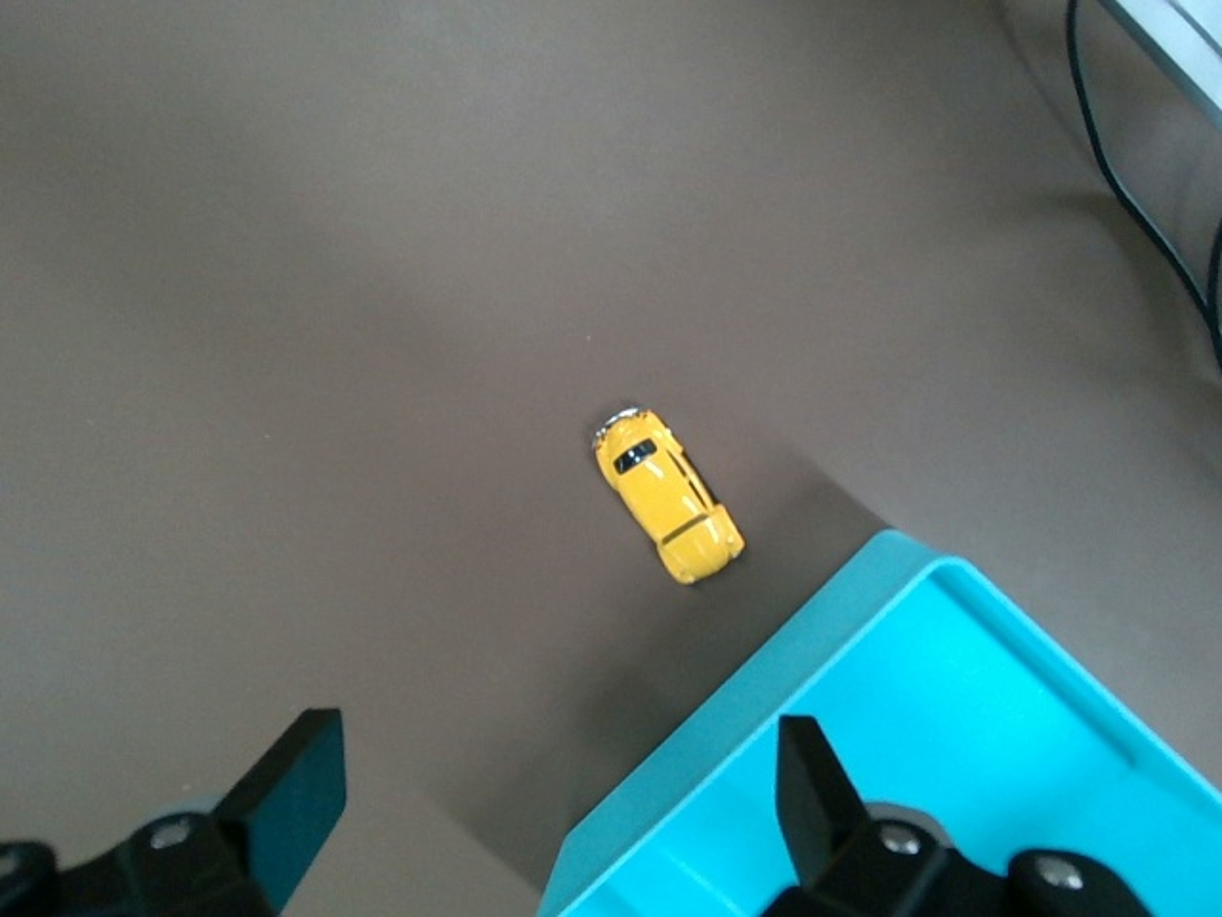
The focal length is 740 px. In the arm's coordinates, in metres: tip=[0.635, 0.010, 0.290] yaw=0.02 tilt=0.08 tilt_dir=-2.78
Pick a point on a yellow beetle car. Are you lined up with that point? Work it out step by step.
Yellow beetle car: pixel (646, 467)
Where the gripper would land: (627, 500)
Gap right in the picture: about 0.010 m
Gap up in the picture: about 0.020 m
Picture right, in the arm's axes = (cos(yaw), sin(yaw)) = (cos(0.02), sin(0.02)) = (1.000, 0.020)
Picture up, in the arm's axes = (-sin(yaw), cos(yaw)) = (-0.020, 1.000)
Move = gap right * picture right + gap up * picture up = 0.010 * (1.000, 0.020) + 0.020 * (-0.020, 1.000) = (0.010, 0.020) m
Goal = tip + move = (0.635, 0.010) + (0.010, 0.020) = (0.645, 0.030) m
Length of the move = sqrt(0.010^2 + 0.020^2) = 0.022 m
Lined up (within 0.02 m)? 0.022 >= 0.02, so no
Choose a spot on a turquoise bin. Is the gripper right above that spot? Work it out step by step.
Turquoise bin: pixel (957, 715)
Where the gripper would land: (627, 500)
Gap right in the picture: about 0.202 m
Gap up in the picture: about -0.139 m
Picture right, in the arm's axes = (cos(yaw), sin(yaw)) = (cos(0.02), sin(0.02)) = (1.000, 0.020)
Picture up, in the arm's axes = (-sin(yaw), cos(yaw)) = (-0.020, 1.000)
Move = gap right * picture right + gap up * picture up = 0.202 * (1.000, 0.020) + (-0.139) * (-0.020, 1.000) = (0.205, -0.135) m
Goal = tip + move = (0.635, 0.010) + (0.205, -0.135) = (0.840, -0.125) m
Length of the move = sqrt(0.205^2 + (-0.135)^2) = 0.245 m
Lined up (within 0.02 m)? 0.245 >= 0.02, so no
